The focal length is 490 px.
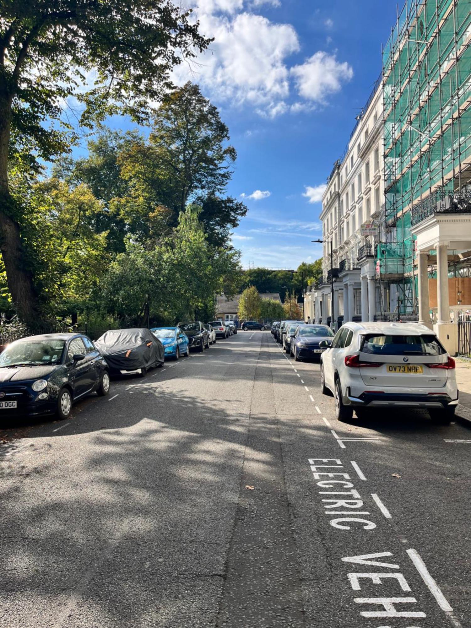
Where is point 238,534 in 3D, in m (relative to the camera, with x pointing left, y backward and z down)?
(-0.03, -4.04, 1.82)

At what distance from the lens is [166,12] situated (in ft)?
50.1

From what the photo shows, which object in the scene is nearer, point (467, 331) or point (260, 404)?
point (260, 404)

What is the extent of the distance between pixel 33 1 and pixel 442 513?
15.6 m

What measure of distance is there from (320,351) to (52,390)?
1315 centimetres

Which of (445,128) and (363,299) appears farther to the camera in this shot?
(363,299)

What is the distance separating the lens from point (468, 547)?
3787 millimetres

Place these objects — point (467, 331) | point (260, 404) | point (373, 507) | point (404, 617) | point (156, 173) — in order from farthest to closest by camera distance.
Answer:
point (156, 173) > point (467, 331) > point (260, 404) > point (373, 507) > point (404, 617)

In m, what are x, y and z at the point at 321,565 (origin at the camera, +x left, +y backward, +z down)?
(-0.62, -3.49, 1.80)

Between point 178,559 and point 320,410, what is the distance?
255 inches

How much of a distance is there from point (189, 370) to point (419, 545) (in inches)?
555

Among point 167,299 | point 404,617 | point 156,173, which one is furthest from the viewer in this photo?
point 156,173

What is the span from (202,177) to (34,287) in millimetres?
33654

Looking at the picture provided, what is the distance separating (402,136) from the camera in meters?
28.7

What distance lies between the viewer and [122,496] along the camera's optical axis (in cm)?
495

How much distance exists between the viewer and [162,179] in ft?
150

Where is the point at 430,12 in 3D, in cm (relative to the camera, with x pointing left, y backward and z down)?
(-963, -2412, -1487)

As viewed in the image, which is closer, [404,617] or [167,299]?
[404,617]

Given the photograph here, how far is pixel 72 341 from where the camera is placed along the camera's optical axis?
10.7 meters

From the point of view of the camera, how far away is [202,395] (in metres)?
11.7

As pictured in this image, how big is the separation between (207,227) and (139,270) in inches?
815

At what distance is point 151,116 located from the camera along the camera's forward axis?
2105 cm

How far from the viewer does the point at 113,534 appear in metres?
4.06
